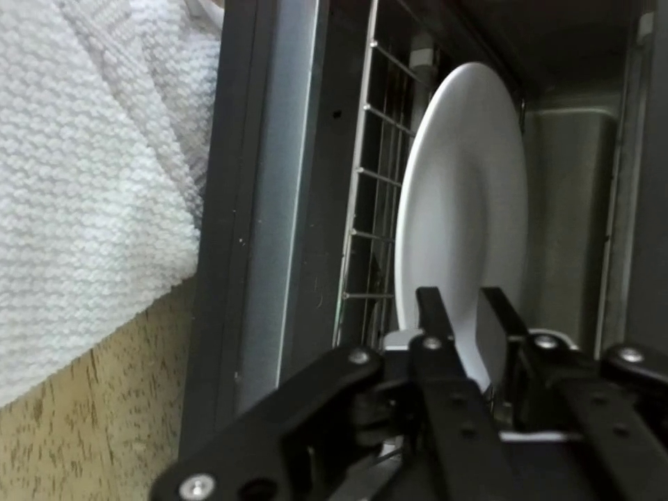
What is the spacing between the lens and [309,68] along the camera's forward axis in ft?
0.74

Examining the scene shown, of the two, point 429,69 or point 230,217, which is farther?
point 429,69

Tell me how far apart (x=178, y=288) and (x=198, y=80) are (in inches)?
3.52

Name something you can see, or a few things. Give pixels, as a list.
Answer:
- wire rack [357,171]
- white plate [461,188]

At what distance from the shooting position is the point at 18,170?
0.16 m

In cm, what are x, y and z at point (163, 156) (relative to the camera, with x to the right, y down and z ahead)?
(-6.3, -3.5, 19.5)

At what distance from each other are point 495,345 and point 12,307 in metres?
0.14

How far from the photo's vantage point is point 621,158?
25.6cm

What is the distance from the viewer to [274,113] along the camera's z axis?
232 mm

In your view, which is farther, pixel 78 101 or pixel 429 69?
pixel 429 69

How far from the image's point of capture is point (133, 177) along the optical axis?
0.18 metres

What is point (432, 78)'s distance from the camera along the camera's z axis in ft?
1.01

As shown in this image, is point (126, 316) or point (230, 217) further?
point (230, 217)

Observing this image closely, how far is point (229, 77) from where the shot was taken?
0.21 meters

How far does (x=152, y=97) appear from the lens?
0.620 ft

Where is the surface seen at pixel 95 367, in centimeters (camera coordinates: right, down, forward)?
(-9.2, 4.6, 20.5)

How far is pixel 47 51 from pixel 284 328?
13.2 centimetres

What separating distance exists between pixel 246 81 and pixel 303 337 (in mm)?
122
